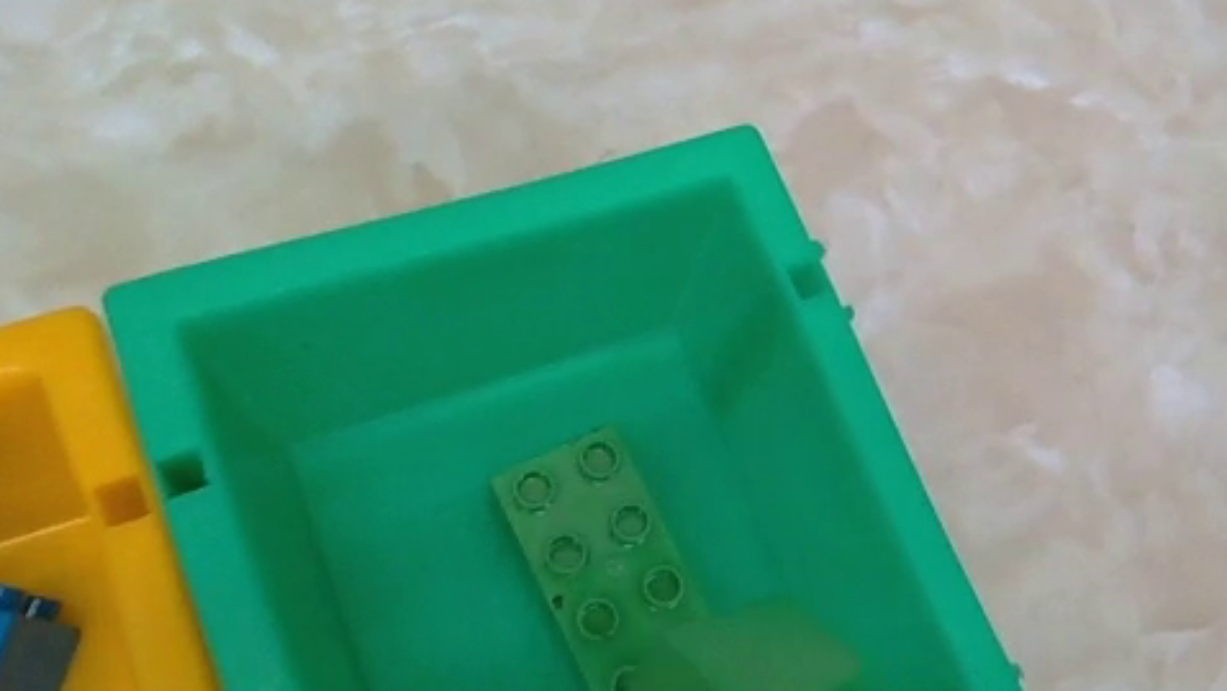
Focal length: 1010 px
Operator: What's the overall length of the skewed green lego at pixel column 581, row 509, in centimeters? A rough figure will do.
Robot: The actual length of the skewed green lego at pixel column 581, row 509 is close to 5 centimetres.
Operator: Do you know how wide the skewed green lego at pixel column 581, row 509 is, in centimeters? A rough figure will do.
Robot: The physical width of the skewed green lego at pixel column 581, row 509 comes out to 3 centimetres.
